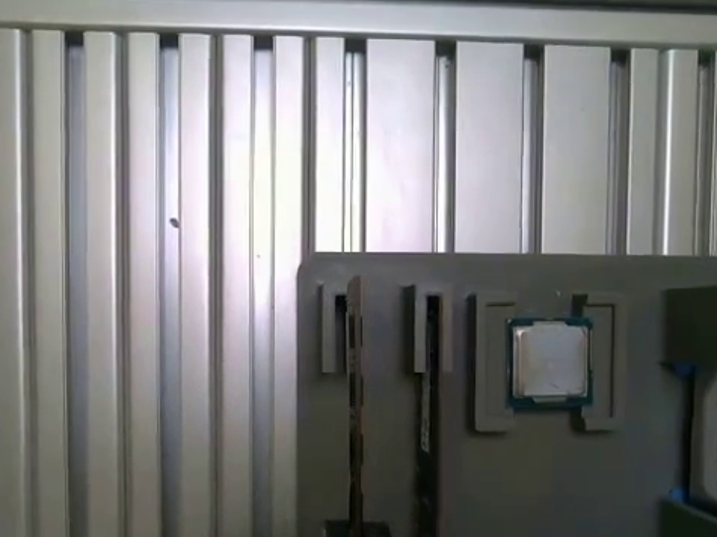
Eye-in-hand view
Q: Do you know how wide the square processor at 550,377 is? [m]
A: 0.033 m.
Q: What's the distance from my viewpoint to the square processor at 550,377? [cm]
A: 24.4 cm.
